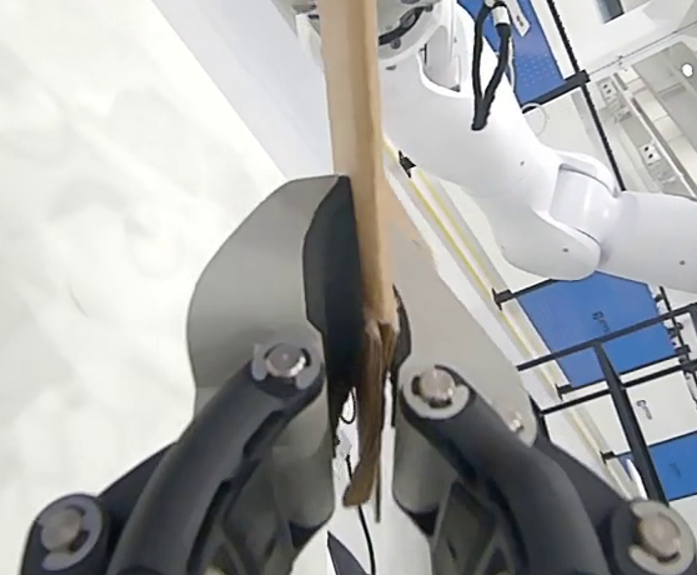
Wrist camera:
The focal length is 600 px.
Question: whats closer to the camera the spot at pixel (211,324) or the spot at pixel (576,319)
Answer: The spot at pixel (211,324)

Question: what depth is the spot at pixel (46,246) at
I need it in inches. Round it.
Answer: About 14 in

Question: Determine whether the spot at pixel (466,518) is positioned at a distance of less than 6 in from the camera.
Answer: Yep

